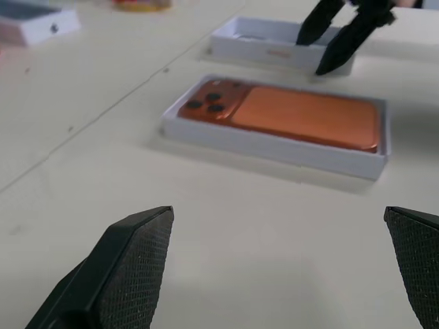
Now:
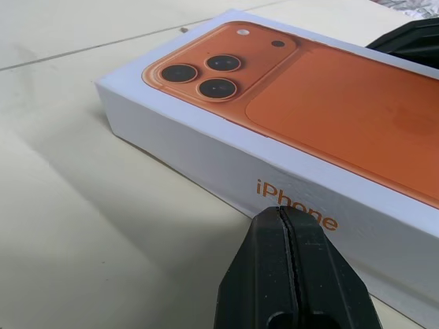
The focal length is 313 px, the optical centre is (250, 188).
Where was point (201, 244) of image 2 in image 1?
[235, 162]
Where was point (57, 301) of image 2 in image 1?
[186, 194]
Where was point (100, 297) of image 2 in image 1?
[202, 189]
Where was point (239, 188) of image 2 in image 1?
[244, 131]
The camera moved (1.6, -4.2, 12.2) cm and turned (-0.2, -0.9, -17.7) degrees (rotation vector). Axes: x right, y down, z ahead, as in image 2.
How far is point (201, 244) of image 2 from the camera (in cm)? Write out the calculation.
In image 1: (235, 162)
Lens distortion: small
With the camera's turn undone = (235, 162) rotated by (0.2, 0.9, 17.7) degrees = (249, 158)
Disparity in y = 158 - 244 = -86 px
Pixels from centre = 158 - 188 = -30 px
Depth = (focal length × move down - pixels from centre × move ahead) / disparity = (313 × (-4.2) - (-30) × 12.2) / (-86) = (-1314.6 - (-366)) / (-86) = -948.6 / (-86) = 11.0 cm
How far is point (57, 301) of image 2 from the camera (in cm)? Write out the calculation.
In image 1: (186, 194)
Lens distortion: small
With the camera's turn undone = (186, 194) rotated by (0.2, 0.9, 17.7) degrees = (192, 174)
Disparity in x = 192 - 57 = 135 px
Pixels from centre = 192 - 250 = -58 px
Depth = (focal length × move right - pixels from centre × move ahead) / disparity = (313 × 1.6 - (-58) × 12.2) / 135 = (500.8 - (-707.6)) / 135 = 1208.4 / 135 = 9.0 cm
